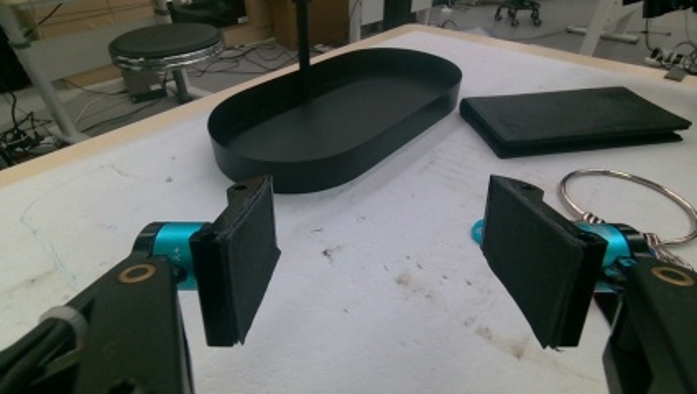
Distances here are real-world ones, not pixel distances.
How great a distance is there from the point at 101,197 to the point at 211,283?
26.1cm

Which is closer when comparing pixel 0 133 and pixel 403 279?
pixel 403 279

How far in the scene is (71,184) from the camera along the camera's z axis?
0.289 metres

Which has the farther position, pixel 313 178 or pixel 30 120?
pixel 30 120

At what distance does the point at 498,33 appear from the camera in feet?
9.000

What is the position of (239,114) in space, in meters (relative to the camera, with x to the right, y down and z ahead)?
(-0.109, -0.083, 0.355)

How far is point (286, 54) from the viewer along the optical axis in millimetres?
2432

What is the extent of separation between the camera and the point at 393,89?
43.5 centimetres

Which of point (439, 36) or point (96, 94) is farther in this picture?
point (96, 94)

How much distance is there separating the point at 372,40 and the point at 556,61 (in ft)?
0.976

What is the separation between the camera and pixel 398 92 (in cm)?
42.6

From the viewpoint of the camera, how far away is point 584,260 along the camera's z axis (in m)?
0.070

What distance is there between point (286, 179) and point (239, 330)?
0.636 feet

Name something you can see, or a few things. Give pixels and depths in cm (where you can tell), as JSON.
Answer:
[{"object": "tray", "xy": [329, 123], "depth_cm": 36.5}, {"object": "ring", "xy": [625, 201]}, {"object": "wallet", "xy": [577, 120], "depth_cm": 33.0}]

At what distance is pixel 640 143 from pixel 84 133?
1.850 metres

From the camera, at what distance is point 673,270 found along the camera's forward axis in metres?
0.067

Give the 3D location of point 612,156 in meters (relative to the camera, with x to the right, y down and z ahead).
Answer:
(0.235, -0.036, 0.316)

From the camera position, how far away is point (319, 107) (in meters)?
0.395
